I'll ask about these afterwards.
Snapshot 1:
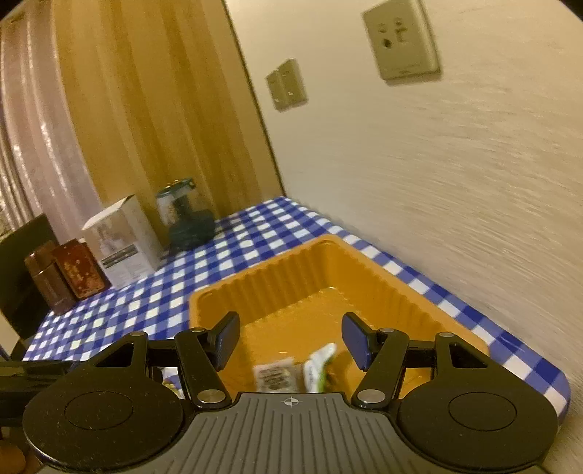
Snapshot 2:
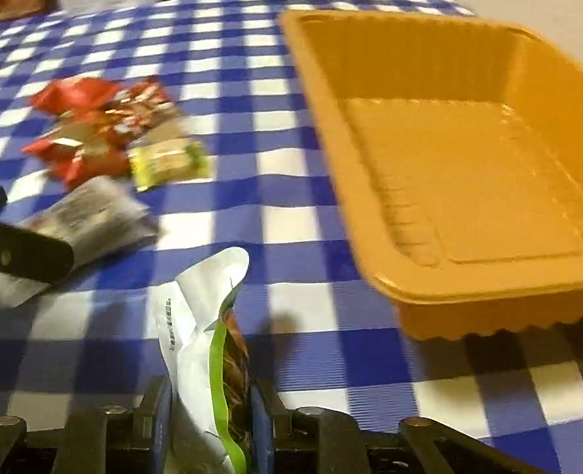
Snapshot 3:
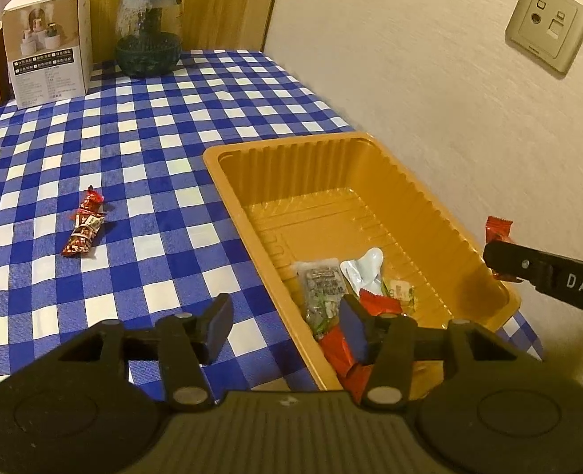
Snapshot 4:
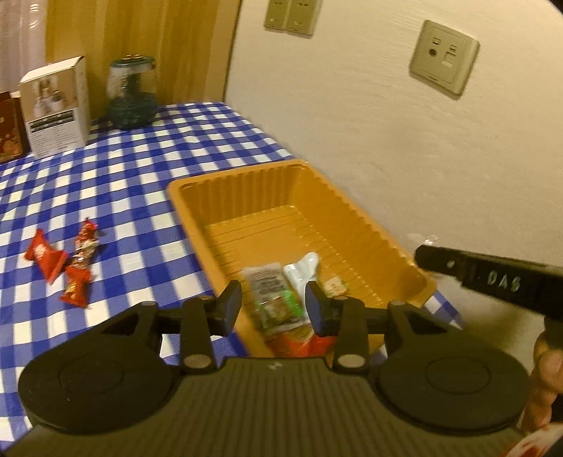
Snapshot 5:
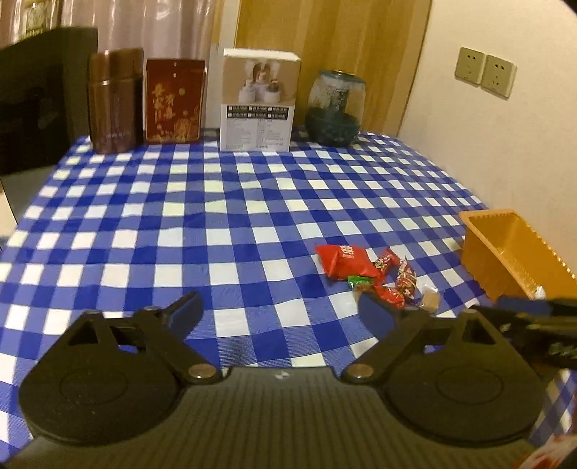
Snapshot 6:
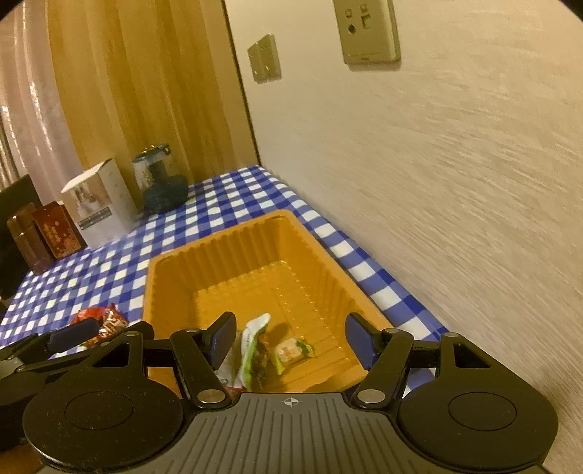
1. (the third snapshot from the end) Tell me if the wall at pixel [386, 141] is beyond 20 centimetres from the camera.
yep
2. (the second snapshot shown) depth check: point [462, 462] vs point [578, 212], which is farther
Point [578, 212] is more distant.
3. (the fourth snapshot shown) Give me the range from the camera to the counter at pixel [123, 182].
That's 38.6 centimetres.
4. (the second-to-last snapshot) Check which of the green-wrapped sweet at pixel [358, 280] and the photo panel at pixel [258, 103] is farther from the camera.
The photo panel is deeper.
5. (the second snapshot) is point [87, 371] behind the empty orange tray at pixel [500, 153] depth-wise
nope
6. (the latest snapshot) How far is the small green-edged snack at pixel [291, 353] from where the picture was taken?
Around 26.0 centimetres.
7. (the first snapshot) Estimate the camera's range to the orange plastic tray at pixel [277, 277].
About 36.5 centimetres.
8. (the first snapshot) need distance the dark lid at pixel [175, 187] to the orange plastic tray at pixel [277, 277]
It's about 39.6 centimetres.
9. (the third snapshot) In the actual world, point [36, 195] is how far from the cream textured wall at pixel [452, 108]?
Roughly 52.0 centimetres.
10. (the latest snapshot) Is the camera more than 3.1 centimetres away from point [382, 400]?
yep
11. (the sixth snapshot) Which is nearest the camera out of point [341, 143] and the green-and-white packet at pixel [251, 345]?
The nearer one is the green-and-white packet at pixel [251, 345].
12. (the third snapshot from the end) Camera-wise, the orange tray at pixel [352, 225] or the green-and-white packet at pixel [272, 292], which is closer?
The green-and-white packet is closer.
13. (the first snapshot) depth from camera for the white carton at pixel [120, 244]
That's 56.4 centimetres.
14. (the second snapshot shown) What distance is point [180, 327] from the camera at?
Depth: 13.9 centimetres.
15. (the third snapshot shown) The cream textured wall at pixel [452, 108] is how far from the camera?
It's roughly 36.6 centimetres from the lens.
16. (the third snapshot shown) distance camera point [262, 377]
The camera is 24.1 centimetres from point [262, 377].
